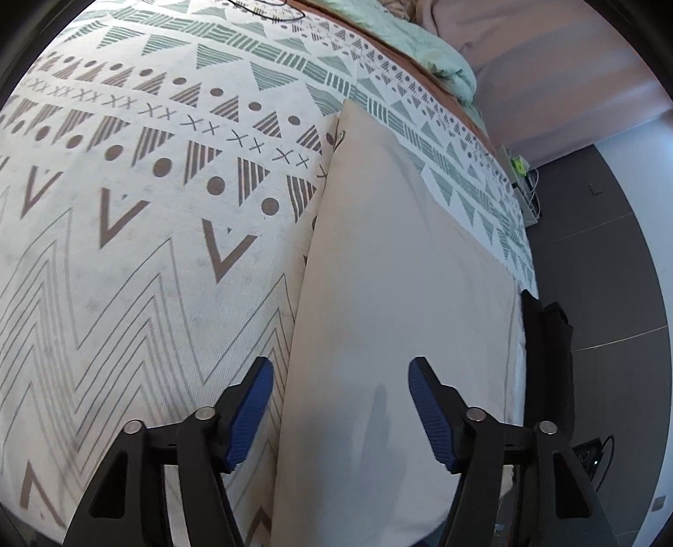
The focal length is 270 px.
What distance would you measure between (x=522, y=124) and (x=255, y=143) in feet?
5.89

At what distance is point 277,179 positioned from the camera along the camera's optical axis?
20.9cm

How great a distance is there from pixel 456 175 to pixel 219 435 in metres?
0.57

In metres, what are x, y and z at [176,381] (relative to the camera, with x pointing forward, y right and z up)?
(0.119, -0.090, -0.059)

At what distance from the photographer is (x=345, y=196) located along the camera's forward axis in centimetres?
21.6

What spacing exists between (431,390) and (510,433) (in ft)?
0.11

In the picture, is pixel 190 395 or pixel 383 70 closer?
pixel 190 395

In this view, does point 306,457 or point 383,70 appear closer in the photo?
point 306,457

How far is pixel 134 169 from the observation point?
137 millimetres

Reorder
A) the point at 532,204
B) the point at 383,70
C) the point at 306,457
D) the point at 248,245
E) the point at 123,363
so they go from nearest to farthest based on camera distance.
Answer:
the point at 123,363, the point at 306,457, the point at 248,245, the point at 383,70, the point at 532,204

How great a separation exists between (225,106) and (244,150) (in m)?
0.06

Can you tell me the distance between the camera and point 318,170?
241 millimetres

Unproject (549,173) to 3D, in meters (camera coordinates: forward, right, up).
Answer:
(1.409, 1.600, 0.791)

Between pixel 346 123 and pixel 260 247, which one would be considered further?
pixel 346 123

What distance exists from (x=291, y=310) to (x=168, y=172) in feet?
0.45

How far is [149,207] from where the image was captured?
139 millimetres

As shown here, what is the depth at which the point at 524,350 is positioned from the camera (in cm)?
46.0

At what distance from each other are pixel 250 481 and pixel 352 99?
0.46 meters

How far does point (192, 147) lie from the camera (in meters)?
0.17

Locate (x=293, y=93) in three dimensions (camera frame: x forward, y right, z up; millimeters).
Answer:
(264, -52, 219)

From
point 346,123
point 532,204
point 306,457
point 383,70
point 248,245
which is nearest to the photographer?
point 306,457

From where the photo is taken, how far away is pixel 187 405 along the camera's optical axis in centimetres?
11.7

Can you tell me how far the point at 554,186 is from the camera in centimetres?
136.2
